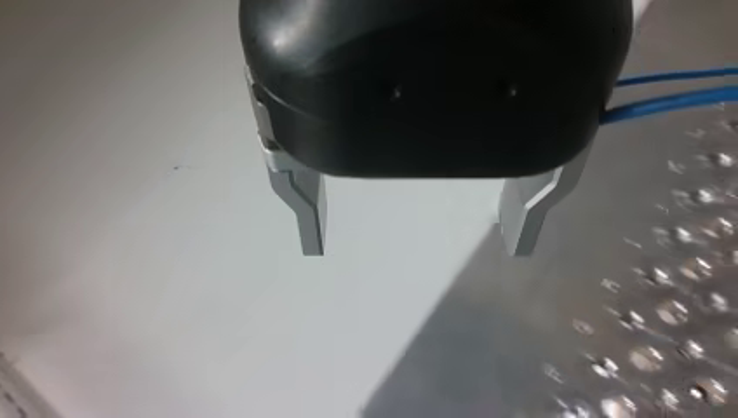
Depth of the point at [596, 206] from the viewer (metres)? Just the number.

0.214

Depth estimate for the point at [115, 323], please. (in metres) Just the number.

1.045

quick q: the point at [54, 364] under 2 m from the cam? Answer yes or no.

yes

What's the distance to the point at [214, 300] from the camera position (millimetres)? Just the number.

1019

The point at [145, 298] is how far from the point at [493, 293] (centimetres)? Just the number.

99.8

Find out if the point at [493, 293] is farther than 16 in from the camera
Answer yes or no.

no

